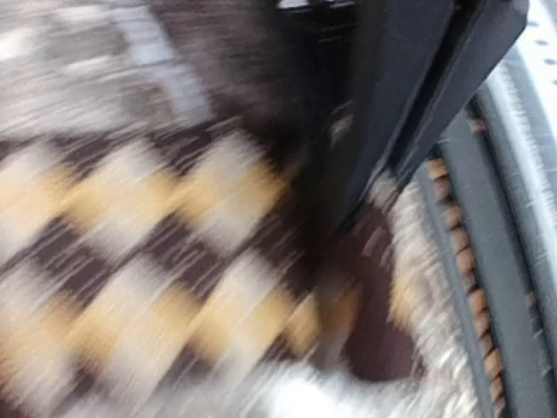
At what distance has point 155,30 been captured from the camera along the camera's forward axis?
0.491 ft

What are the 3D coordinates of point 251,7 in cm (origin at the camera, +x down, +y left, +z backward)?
(-7.2, 0.9, -16.3)

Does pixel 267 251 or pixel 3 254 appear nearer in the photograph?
pixel 3 254

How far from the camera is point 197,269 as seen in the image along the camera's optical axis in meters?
0.136

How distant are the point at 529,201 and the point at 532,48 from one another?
0.081 metres

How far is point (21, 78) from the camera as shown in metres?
0.132

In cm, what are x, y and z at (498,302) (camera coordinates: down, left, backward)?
(3.4, -8.2, -16.7)

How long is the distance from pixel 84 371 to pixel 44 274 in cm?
2.9

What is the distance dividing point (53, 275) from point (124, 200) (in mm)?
29

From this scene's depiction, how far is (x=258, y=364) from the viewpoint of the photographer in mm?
134

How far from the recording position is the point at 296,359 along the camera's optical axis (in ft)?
0.453

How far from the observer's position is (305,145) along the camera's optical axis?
14.2 cm

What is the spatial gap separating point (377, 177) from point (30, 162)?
0.097 metres

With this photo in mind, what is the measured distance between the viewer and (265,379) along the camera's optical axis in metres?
0.134

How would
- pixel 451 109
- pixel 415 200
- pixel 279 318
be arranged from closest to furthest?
pixel 451 109 → pixel 279 318 → pixel 415 200

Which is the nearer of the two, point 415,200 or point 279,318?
point 279,318

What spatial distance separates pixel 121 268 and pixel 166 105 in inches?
2.02

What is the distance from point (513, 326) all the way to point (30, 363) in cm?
16.6

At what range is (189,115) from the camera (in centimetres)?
14.6

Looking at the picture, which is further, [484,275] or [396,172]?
[484,275]

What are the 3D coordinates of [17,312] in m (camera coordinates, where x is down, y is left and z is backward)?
(0.027, 0.071, -0.117)

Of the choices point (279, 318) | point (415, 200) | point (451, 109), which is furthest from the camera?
point (415, 200)

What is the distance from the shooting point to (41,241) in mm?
123
